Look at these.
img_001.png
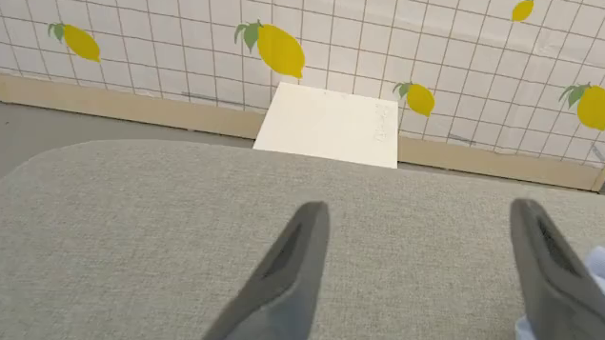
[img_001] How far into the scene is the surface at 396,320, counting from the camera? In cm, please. 24.5
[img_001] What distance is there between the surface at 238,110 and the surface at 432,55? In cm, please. 35.1
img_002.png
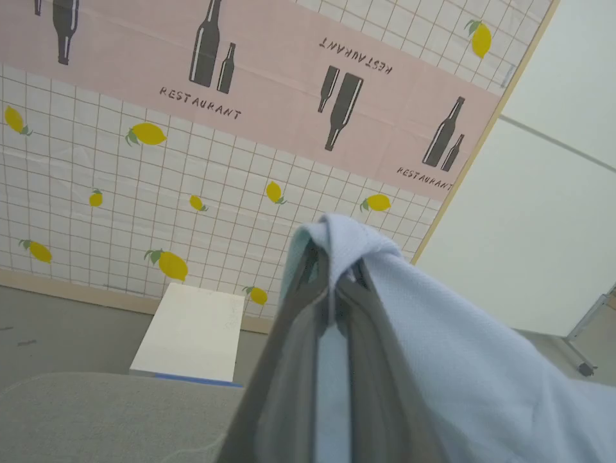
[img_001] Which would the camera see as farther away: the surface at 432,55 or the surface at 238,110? surface at 238,110
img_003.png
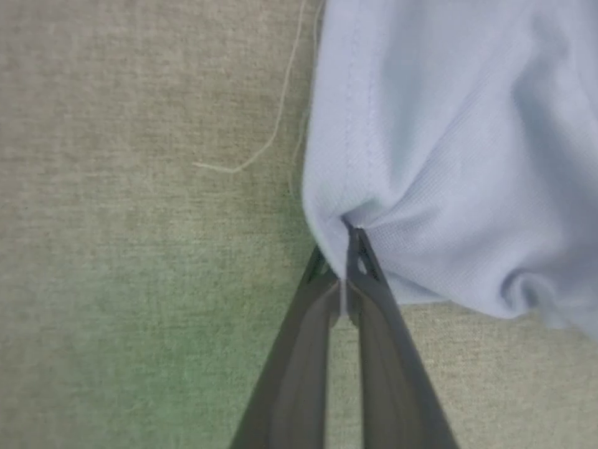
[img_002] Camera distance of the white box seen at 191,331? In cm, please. 76.5
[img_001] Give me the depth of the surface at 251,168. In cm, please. 35.3
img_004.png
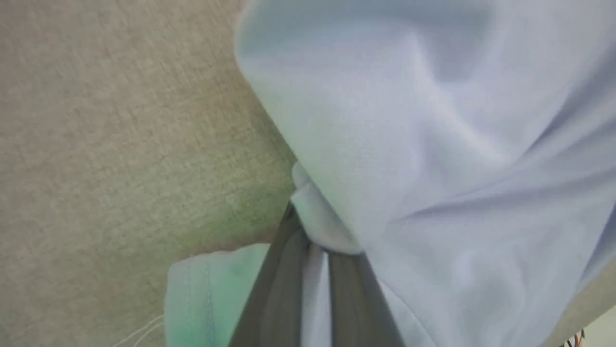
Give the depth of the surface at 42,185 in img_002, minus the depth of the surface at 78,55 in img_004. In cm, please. 63.0
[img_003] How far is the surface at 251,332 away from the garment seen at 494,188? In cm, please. 9.3
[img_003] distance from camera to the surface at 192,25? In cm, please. 8.5
